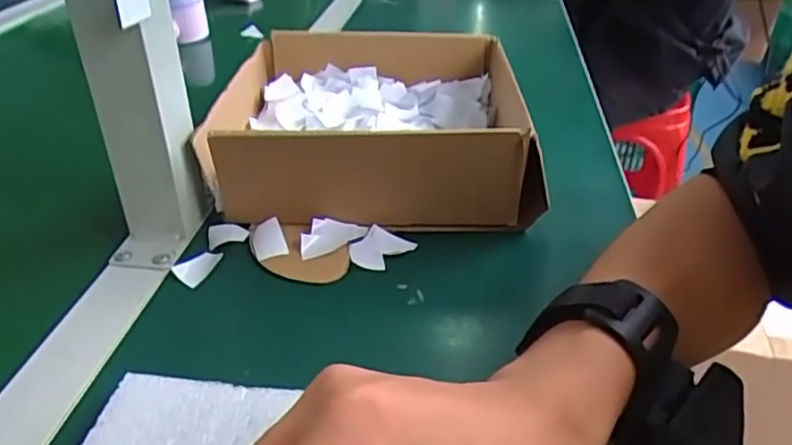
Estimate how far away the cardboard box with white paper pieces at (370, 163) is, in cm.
50.2
